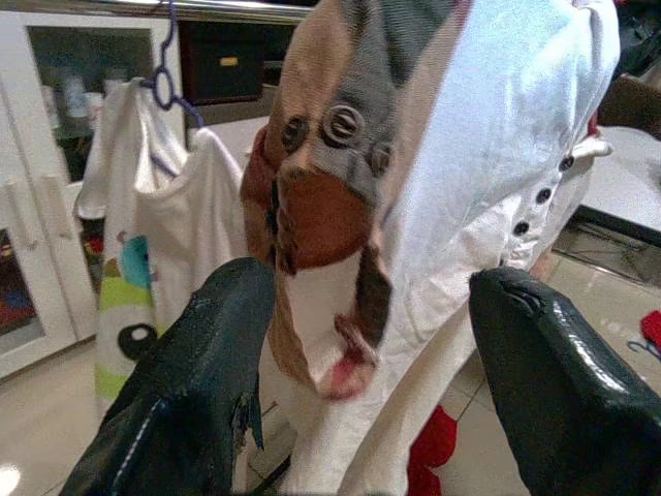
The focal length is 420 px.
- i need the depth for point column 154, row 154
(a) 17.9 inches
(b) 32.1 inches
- a
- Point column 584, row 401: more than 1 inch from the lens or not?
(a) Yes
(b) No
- a
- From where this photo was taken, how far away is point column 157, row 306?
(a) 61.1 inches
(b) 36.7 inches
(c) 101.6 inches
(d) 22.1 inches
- d
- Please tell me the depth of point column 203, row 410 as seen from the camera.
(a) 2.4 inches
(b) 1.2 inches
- a
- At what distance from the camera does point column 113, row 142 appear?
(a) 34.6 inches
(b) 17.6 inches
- b
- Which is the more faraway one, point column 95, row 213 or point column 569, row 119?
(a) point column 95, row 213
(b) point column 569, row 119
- a
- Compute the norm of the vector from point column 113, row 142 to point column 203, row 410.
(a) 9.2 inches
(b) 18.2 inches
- b
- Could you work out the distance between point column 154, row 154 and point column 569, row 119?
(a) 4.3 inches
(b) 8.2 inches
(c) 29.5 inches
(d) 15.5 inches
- d
